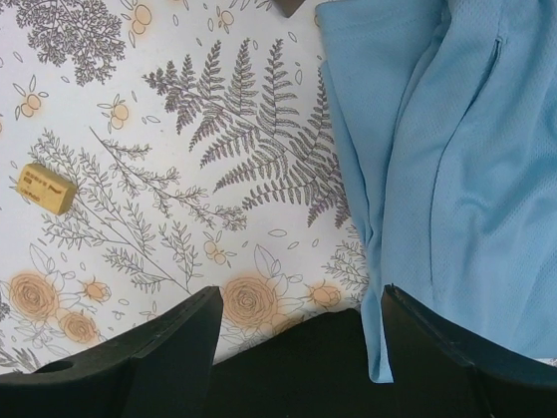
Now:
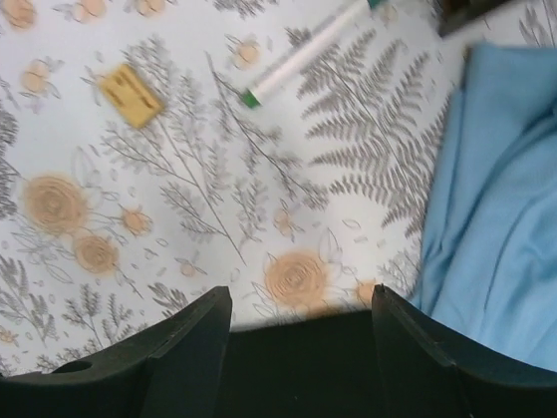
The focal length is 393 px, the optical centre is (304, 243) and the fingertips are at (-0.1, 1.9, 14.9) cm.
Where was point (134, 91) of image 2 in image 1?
[41, 184]
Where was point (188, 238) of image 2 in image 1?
[142, 292]
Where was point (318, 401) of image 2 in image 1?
[310, 414]
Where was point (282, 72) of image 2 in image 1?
[155, 117]
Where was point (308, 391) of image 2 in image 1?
[297, 406]
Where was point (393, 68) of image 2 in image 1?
[252, 68]
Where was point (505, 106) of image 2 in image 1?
[376, 55]
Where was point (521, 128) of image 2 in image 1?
[406, 71]
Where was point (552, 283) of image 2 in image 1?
[502, 232]
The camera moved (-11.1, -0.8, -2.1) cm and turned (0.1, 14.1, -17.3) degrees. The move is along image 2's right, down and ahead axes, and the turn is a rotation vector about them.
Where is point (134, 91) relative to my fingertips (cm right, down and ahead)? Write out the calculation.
Match in image 1: (41, 184)
Lens distortion: small
With the camera's turn undone = (41, 184) rotated by (-0.1, -14.1, 17.3) degrees = (-89, 62)
Parallax in x = -89 - 134 = -223 px
Pixels from centre = -89 - 304 = -393 px
Depth = (focal length * move right - pixels from centre * move ahead) / parallax = (393 * (-11.1) - (-393) * (-2.1)) / (-223) = (-4362.3 - 825.3) / (-223) = -5187.6 / (-223) = 23.3 cm
Right of the camera ≈ -10.2 cm
Down from the camera ≈ -9.1 cm
Offset = (right, down, depth) - fingertips = (-10.2, -9.1, 23.3) - (-0.1, 1.9, 14.9) = (-10.1, -11.0, 8.4) cm
Would the fingertips close on that exact spot? no
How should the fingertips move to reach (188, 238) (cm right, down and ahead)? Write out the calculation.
Match in image 1: (142, 292)
Lens distortion: small
With the camera's turn undone = (142, 292) rotated by (-0.1, -14.1, 17.3) degrees = (5, 226)
Parallax in x = 5 - 188 = -183 px
Pixels from centre = 5 - 304 = -299 px
Depth = (focal length * move right - pixels from centre * move ahead) / parallax = (393 * (-11.1) - (-299) * (-2.1)) / (-183) = (-4362.3 - 627.9) / (-183) = -4990.2 / (-183) = 27.3 cm
Right of the camera = (x - centre x) * depth / focal length = (188 - 304) * 27.3 / 393 = -8.1 cm
Down from the camera = (y - centre y) * depth / focal length = (238 - 243) * 27.3 / 393 = -0.3 cm
Offset = (right, down, depth) - fingertips = (-8.1, -0.3, 27.3) - (-0.1, 1.9, 14.9) = (-8.0, -2.2, 12.4) cm
Would the fingertips close on that exact spot? no
